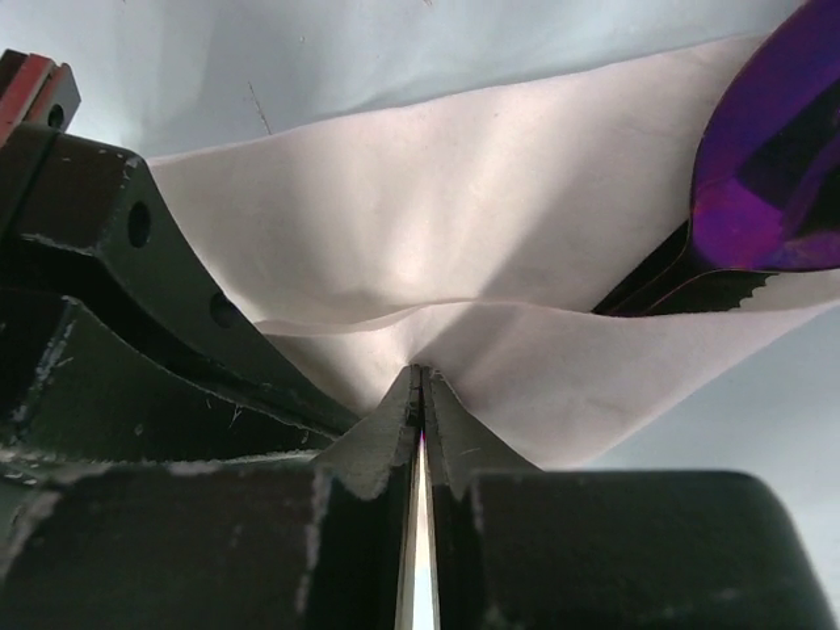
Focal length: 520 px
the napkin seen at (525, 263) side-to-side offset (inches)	right by 0.9
